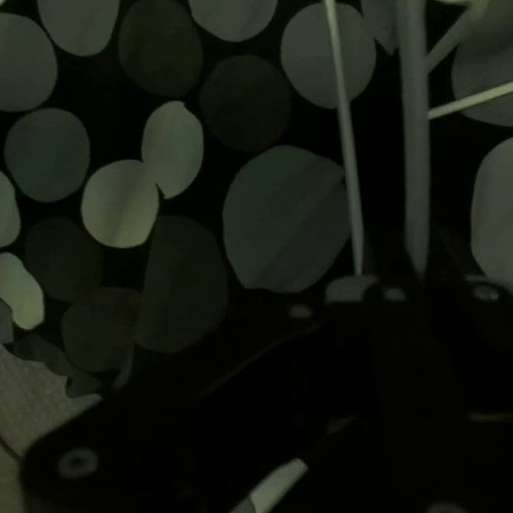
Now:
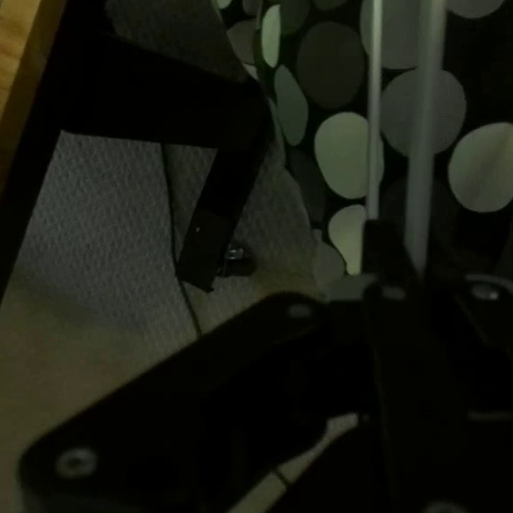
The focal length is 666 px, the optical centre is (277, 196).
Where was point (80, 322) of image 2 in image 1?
out of view
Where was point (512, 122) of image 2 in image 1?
[137, 157]
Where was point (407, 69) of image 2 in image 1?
[29, 110]
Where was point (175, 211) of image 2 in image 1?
out of view
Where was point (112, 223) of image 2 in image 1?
out of view
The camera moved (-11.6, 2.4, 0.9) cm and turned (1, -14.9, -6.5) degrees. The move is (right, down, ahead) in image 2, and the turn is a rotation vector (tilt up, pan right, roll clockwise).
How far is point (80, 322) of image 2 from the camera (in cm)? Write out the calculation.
Match in image 1: out of view, so can't triangulate
Depth ≈ 142.8 cm
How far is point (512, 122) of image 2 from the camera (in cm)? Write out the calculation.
Match in image 1: (137, 157)
Lens distortion: small
Without the rotation = (137, 157) rotated by (-1, 14.9, 6.5) degrees = (316, 164)
Disparity in x = 316 - 512 = -196 px
Pixels from centre = 316 - 277 = 39 px
Depth = (focal length * move right - pixels from centre * move ahead) / disparity = (666 * (-11.6) - 39 * 0.9) / (-196) = (-7725.6 - 35.1) / (-196) = -7760.7 / (-196) = 39.6 cm
